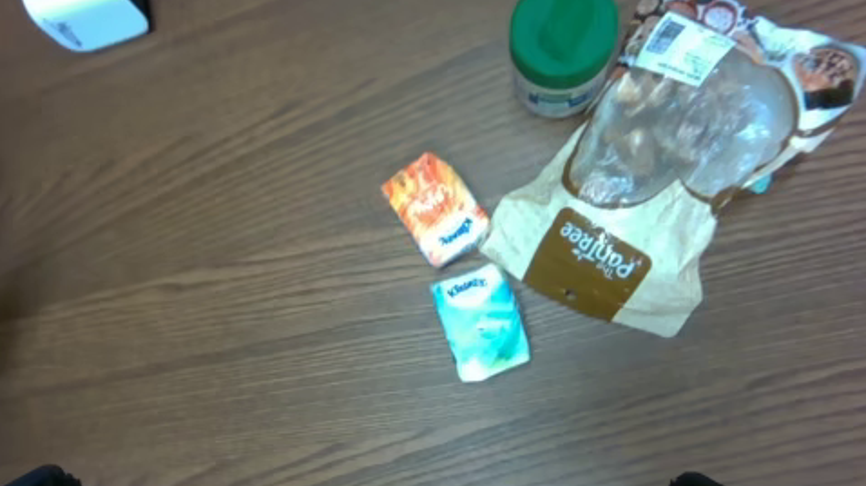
### Taking horizontal pixel position as a number rising toward the right, does the jar score lower than the white box-shaped barcode scanner? Return JSON.
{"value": "no"}

### Were the wrist camera rolled upside down about its lens axis, would the orange packet near (428, 194) show up to the right or left of the white box-shaped barcode scanner? Return JSON.
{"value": "left"}

### Which side of the orange packet near (428, 194), right or left from the camera's view, can a gripper come in from sideways with no risk of bumping the jar? Return JSON.
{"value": "left"}

### If y grows downward from the top of the photo, does the orange packet near (428, 194) have a smaller y than the white box-shaped barcode scanner? Return JSON.
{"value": "no"}

